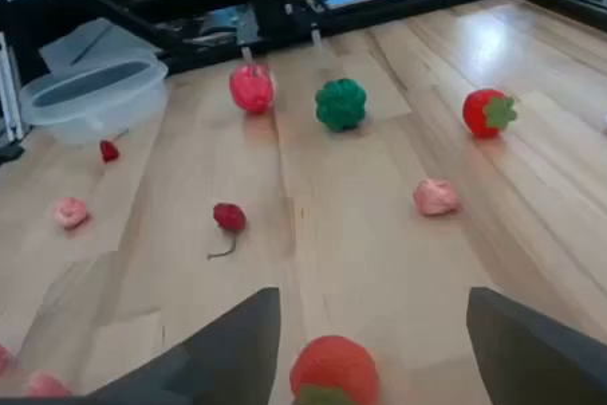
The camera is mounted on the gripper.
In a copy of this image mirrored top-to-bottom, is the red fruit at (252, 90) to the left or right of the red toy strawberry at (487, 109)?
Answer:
Left.
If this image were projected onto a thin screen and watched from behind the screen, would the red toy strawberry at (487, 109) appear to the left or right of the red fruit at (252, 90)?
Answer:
Left.
